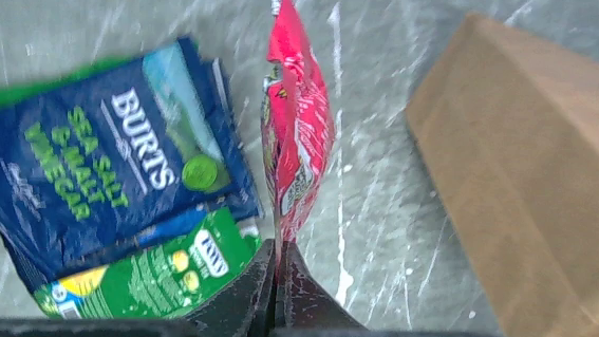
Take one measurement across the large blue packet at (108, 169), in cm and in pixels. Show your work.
True size ≈ 12.7 cm
Edge pixels: (79, 81), (130, 237)
Size in the image = √((130 − 79)² + (237 − 81)²) = 164 px
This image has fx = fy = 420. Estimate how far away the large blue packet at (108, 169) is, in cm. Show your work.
Depth = focal length × true size / size in the image = 420 × 12.7 / 164 = 32.5 cm
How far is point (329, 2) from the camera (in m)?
0.439
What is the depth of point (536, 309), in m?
0.275
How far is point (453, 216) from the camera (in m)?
0.368
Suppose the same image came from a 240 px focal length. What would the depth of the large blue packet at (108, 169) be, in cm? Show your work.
Depth = focal length × true size / size in the image = 240 × 12.7 / 164 = 18.6 cm
